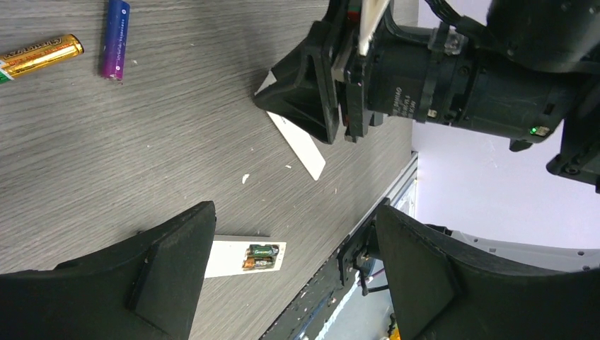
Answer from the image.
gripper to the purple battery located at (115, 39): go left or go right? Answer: Left!
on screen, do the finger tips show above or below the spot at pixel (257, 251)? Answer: The finger tips appear above the spot at pixel (257, 251) in the 2D image.
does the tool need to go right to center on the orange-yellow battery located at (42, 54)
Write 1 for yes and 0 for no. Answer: 0
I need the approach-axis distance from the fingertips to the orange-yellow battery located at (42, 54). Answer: Approximately 2.1 inches.
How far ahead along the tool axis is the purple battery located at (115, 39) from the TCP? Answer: 3.3 inches in the pointing direction.
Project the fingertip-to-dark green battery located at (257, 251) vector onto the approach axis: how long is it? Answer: It's 1.7 inches.
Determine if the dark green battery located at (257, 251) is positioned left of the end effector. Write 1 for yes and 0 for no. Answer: 1
